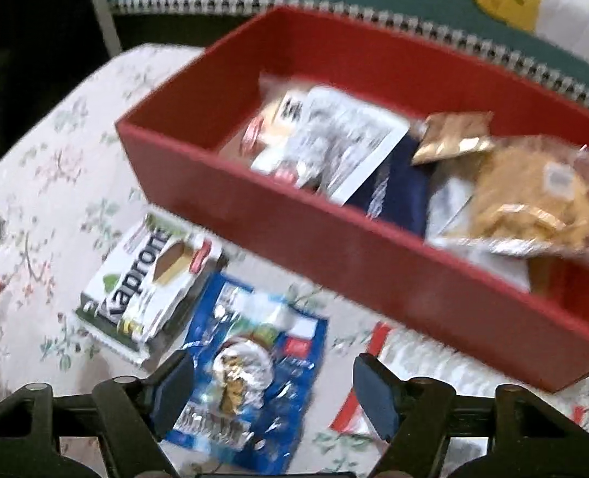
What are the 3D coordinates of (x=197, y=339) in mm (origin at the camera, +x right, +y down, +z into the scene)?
(-49, 50, 196)

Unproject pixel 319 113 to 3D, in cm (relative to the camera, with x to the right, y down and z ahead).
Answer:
(1.5, -7.3, 22.9)

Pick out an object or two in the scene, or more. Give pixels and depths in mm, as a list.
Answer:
- red box [386,248]: 168 mm
- white pack [146,292]: 207 mm

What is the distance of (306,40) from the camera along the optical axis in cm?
31.0

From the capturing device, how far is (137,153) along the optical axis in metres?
0.22

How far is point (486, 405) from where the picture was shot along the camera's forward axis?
0.08 m

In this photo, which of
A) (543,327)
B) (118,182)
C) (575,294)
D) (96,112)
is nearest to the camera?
(543,327)

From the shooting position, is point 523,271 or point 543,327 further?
point 523,271

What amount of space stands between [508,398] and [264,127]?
20.4 centimetres

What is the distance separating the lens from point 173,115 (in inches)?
9.48

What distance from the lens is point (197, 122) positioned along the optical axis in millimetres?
263

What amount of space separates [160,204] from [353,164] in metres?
0.12

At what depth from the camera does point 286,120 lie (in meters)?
0.24

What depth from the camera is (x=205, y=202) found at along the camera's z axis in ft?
0.72

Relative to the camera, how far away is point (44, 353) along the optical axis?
0.668 ft

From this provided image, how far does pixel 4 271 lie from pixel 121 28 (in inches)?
17.14

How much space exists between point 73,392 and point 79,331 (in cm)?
3.8

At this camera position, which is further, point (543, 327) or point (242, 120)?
point (242, 120)
